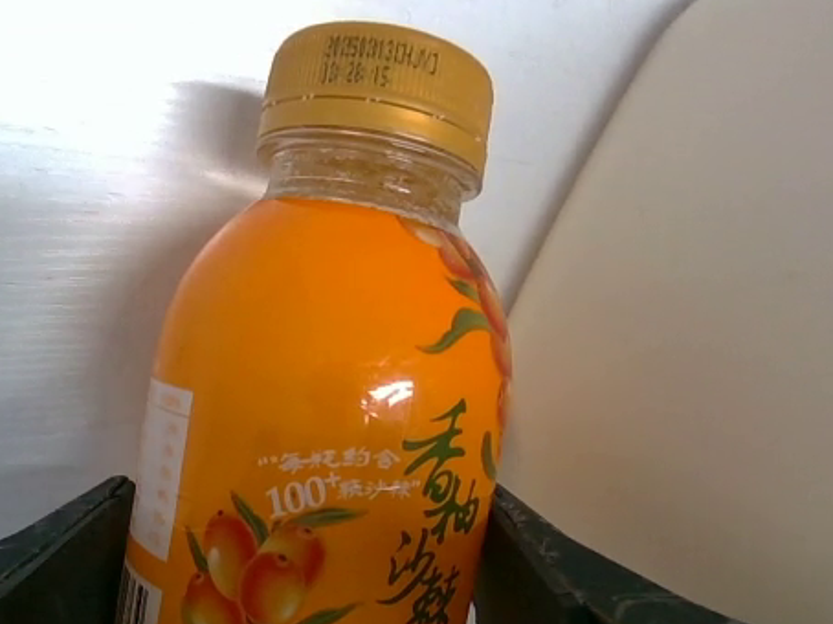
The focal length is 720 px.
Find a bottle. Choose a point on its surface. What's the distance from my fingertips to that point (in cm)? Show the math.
Where the fingertips would meet: pixel (301, 493), depth ≈ 14.9 cm
Bottle: pixel (327, 410), depth ≈ 9.9 cm
Ahead = object depth - fingertip depth = 9.9 - 14.9 = -5.0 cm
Right of the fingertips ≈ 0.5 cm
Down from the fingertips ≈ -1.7 cm
Straight-line distance = √(ahead² + right² + down²) = √((-5.0)² + 0.5² + (-1.7)²) = 5.3 cm
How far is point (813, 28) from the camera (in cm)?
14.5
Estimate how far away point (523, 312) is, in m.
0.19
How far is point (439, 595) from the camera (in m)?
0.11
